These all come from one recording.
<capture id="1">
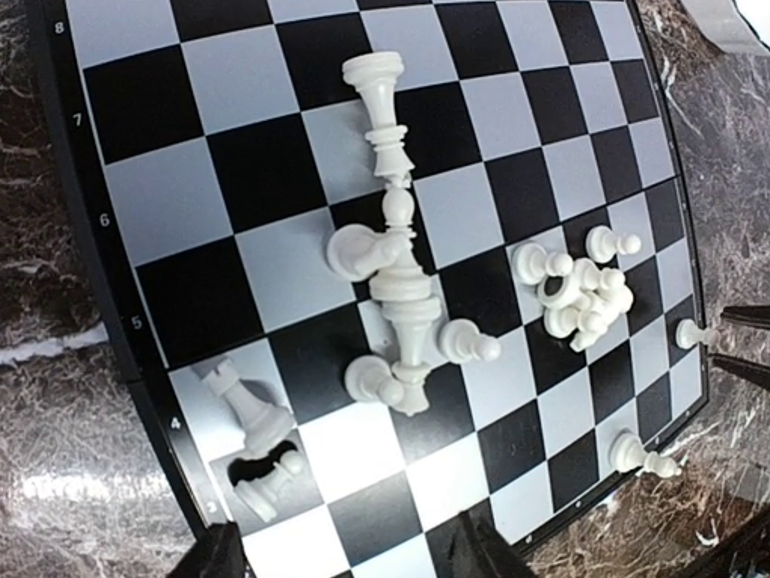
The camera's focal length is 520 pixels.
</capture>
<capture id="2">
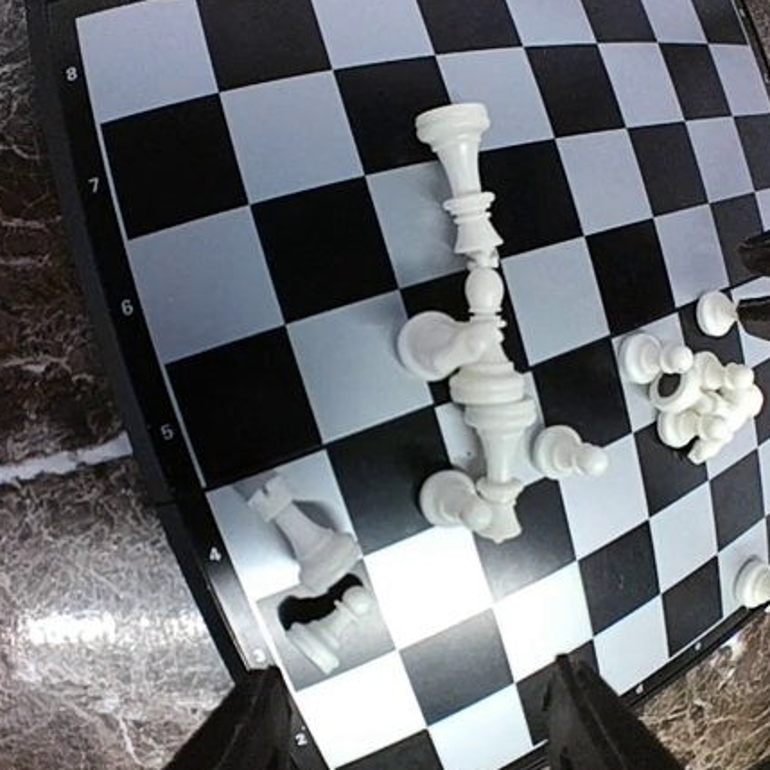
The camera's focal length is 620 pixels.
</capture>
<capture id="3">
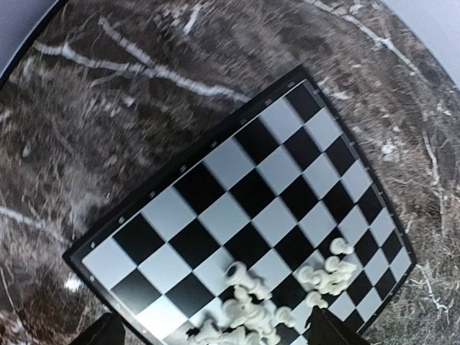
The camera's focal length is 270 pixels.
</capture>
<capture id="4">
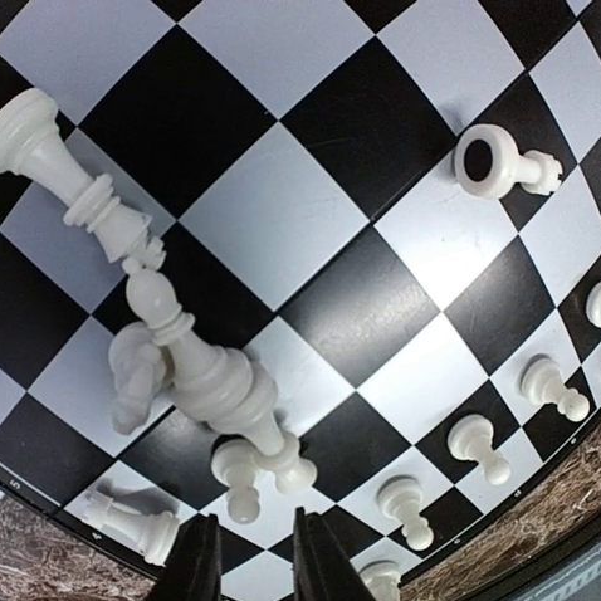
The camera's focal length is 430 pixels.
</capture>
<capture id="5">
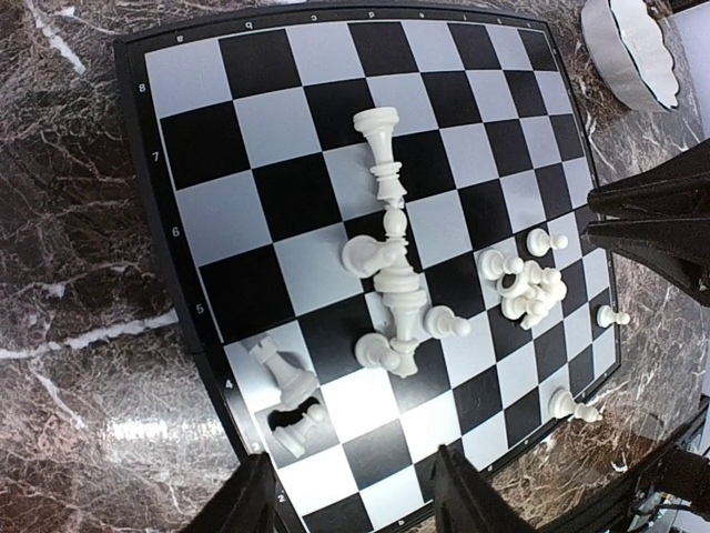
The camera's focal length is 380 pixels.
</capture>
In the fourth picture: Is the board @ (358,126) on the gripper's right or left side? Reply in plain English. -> Horizontally, the board @ (358,126) is offset from the gripper to the right.
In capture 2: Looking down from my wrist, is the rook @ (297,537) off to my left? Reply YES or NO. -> YES.
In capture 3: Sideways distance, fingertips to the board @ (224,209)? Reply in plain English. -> The left-right offset of the board @ (224,209) with respect to the end effector is 0.9 centimeters to the right.
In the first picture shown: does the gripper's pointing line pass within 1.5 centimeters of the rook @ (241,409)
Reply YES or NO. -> NO.
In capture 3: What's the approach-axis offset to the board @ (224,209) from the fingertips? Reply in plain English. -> The approach depth from the fingertips to the board @ (224,209) is about 12.6 centimeters.
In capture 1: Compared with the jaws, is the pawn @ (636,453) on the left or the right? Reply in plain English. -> For alignment with the pawn @ (636,453), the direction of travel is right.
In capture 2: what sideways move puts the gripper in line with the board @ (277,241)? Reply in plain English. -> With respect to the gripper tips, the lateral displacement of the board @ (277,241) is 3.5 centimeters to the left.
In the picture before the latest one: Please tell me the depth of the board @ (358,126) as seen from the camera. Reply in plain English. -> From the lens, the board @ (358,126) is about 9.0 centimeters away.
